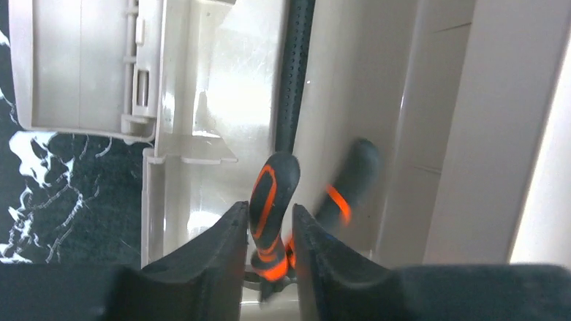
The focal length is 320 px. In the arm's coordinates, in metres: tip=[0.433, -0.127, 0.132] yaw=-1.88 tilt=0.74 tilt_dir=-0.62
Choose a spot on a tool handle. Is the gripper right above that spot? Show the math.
Tool handle: pixel (280, 173)
Spot straight below the gripper: (268, 210)
Error right in the picture: about 0.003 m
Error up in the picture: about 0.019 m
Picture right, in the arm's axes = (cos(yaw), sin(yaw)) = (cos(-1.88), sin(-1.88)) = (-0.304, -0.953)
Picture up, in the arm's axes = (-sin(yaw), cos(yaw)) = (0.953, -0.304)
Move = error right * picture right + error up * picture up = 0.003 * (-0.304, -0.953) + 0.019 * (0.953, -0.304) = (0.017, -0.009) m
Target = tip + move = (0.433, -0.127) + (0.017, -0.009) = (0.450, -0.136) m
Length of the move = sqrt(0.017^2 + (-0.009)^2) = 0.019 m
Lined up (within 0.02 m)? 0.019 < 0.02, so yes
